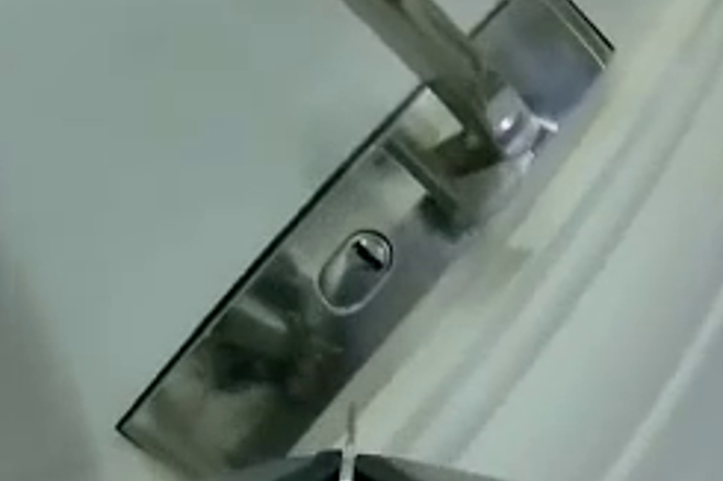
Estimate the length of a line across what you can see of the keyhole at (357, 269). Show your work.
Real size ≈ 4.2 cm
Edge pixels: (327, 306), (386, 235)
Size in the image = √((386 - 327)² + (306 - 235)²) = 92 px
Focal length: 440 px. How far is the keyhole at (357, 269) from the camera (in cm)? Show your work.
Distance = focal length × real size / size in the image = 440 × 4.2 / 92 = 20.1 cm
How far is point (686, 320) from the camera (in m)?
0.188
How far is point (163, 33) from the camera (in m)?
0.198
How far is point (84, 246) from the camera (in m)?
0.192
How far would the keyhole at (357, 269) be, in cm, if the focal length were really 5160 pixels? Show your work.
Distance = focal length × real size / size in the image = 5160 × 4.2 / 92 = 235.6 cm
